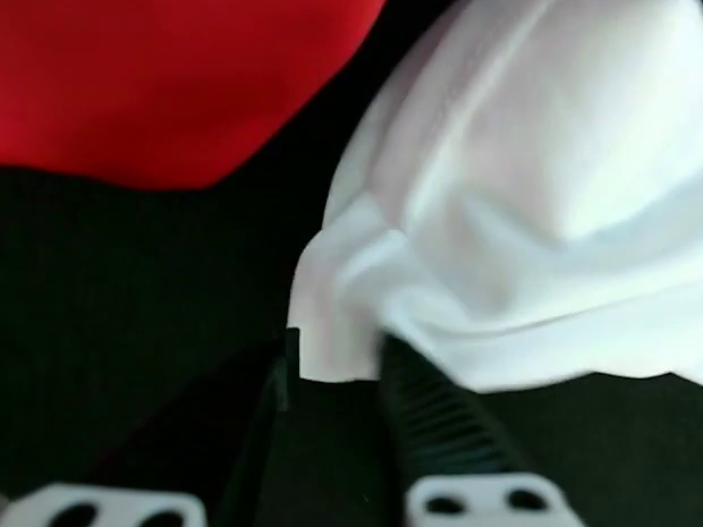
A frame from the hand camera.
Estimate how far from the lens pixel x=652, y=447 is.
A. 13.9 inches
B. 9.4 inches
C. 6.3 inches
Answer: C.
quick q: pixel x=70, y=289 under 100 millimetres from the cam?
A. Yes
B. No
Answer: B.
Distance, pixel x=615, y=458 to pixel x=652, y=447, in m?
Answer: 0.012 metres
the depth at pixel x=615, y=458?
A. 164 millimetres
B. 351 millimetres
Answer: A.
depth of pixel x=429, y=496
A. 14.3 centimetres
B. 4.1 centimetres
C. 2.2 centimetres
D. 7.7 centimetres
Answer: D.
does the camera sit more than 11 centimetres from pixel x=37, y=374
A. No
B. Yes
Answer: B.
